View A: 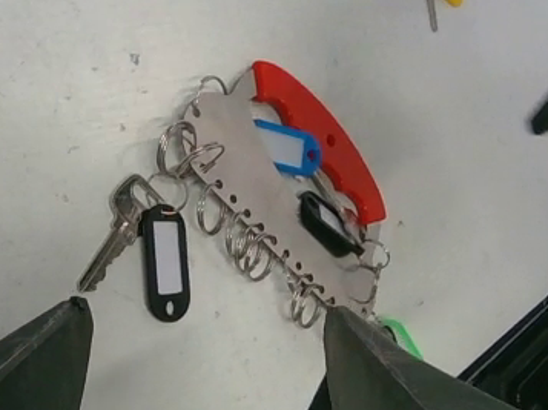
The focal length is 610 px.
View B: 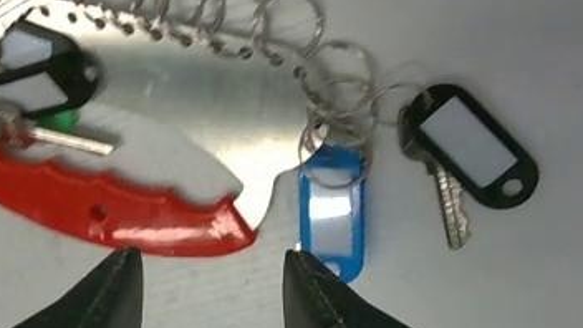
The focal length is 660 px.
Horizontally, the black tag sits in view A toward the left.
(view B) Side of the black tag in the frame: right.
